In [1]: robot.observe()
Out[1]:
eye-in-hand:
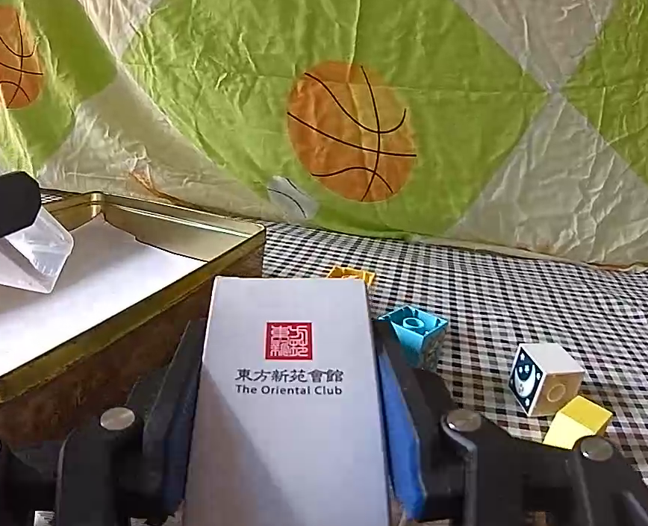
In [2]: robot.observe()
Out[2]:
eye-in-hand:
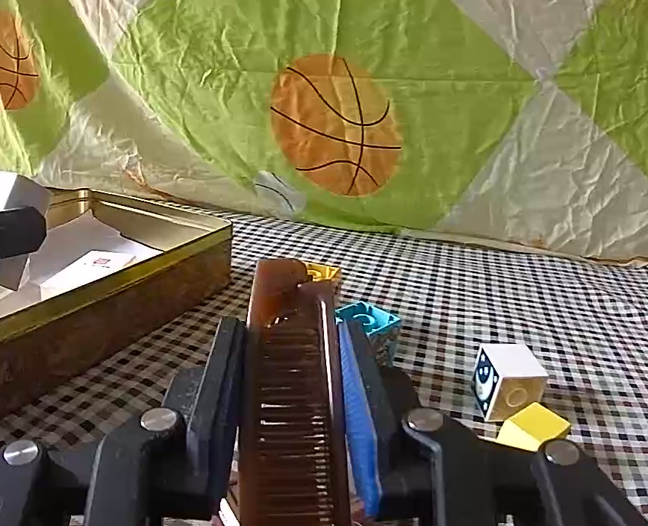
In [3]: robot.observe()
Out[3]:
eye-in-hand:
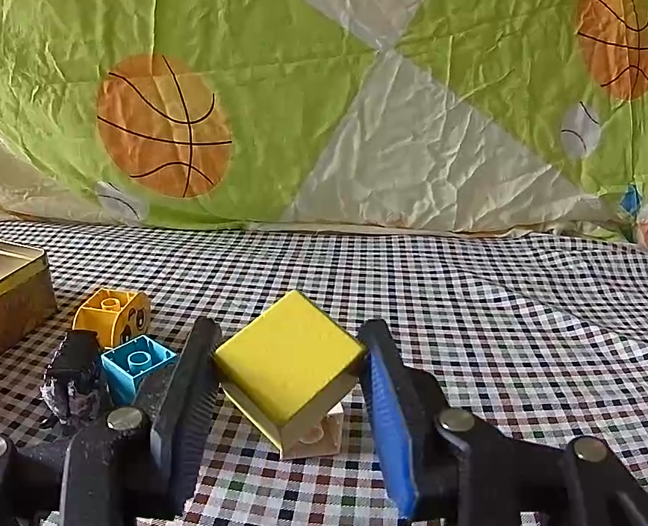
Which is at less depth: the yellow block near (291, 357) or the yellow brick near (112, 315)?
The yellow block, I think.
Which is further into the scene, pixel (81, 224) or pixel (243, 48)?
Pixel (81, 224) sits farther back.
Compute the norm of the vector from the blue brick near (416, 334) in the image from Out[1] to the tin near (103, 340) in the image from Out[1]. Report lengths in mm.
I'd say 162 millimetres.
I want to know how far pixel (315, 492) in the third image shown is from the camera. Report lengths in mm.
Looks like 205 millimetres.
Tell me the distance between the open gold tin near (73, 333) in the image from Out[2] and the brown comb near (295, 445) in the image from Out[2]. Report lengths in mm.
It's about 183 millimetres.
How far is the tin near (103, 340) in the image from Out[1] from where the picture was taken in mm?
193 millimetres, roughly.
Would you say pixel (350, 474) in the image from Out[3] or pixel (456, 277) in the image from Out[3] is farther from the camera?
Farther: pixel (456, 277) in the image from Out[3]
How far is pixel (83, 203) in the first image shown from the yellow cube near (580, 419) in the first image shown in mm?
That's roughly 449 millimetres.
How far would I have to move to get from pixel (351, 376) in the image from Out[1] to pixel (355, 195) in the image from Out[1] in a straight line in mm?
Somewhere around 451 millimetres.
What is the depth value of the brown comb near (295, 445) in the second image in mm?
99 millimetres, roughly.
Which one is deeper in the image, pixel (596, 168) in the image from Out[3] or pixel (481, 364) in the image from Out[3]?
I'd go with pixel (596, 168) in the image from Out[3].
